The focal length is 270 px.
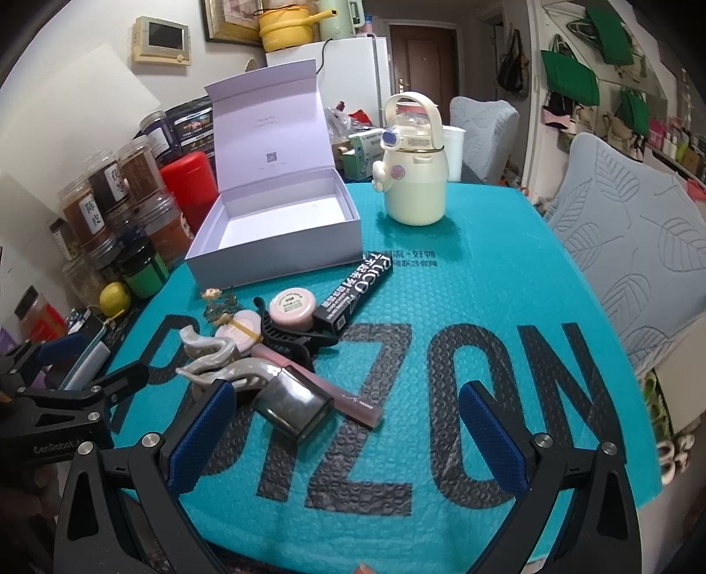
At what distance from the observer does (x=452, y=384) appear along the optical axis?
20.8 cm

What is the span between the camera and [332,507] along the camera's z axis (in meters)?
0.147

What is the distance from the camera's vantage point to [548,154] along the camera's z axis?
135.4 centimetres

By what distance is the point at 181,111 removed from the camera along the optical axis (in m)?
0.375

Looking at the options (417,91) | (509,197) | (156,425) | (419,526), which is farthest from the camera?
(417,91)

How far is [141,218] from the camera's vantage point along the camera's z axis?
31.8 cm

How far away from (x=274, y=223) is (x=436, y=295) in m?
0.292

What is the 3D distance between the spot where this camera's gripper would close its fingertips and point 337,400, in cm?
7.9

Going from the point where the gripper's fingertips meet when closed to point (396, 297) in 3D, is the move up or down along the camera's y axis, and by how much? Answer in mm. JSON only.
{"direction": "up", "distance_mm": 41}

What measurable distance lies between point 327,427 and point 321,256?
0.649ft

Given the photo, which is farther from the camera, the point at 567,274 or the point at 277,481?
the point at 567,274

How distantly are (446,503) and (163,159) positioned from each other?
61.0 centimetres

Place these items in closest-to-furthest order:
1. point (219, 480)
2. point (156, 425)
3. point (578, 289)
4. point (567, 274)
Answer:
point (219, 480), point (156, 425), point (578, 289), point (567, 274)

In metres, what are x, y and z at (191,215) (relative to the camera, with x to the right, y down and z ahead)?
(-0.276, -0.151, 0.405)

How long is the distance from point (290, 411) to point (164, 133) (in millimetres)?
517

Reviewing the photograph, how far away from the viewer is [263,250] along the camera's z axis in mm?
300

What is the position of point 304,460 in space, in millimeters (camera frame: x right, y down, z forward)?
(-32, 117, 174)

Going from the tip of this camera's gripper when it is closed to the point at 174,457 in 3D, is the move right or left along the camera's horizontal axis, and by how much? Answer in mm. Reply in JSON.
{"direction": "left", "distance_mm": 52}

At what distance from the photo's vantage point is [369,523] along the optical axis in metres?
0.135

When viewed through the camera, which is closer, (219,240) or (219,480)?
(219,480)

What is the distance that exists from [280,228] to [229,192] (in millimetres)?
141

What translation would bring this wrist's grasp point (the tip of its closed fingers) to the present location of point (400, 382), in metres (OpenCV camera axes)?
(0.042, 0.031, 0.086)

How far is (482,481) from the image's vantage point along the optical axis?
0.144m

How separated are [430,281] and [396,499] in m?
0.225

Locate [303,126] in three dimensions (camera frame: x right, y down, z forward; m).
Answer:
(-0.084, -0.328, 0.429)

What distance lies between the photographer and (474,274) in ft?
0.983

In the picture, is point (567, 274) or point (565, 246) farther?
point (565, 246)
